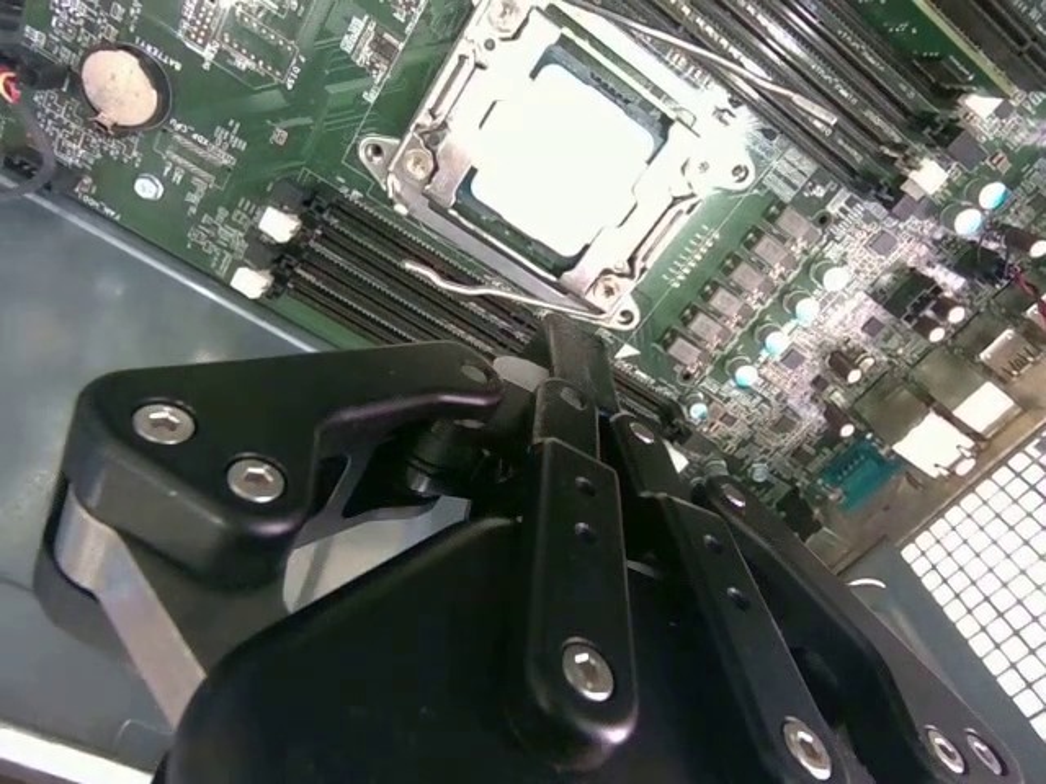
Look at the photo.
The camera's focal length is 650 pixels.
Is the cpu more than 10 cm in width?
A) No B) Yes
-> A
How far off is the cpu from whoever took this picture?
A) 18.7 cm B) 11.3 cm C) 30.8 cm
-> A
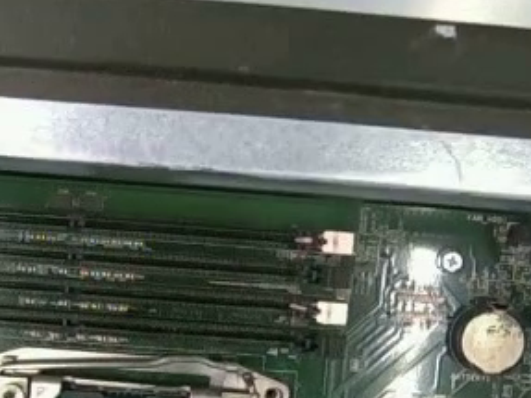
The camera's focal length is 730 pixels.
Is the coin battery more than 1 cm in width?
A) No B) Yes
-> B
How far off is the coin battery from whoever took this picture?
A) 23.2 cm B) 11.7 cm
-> A
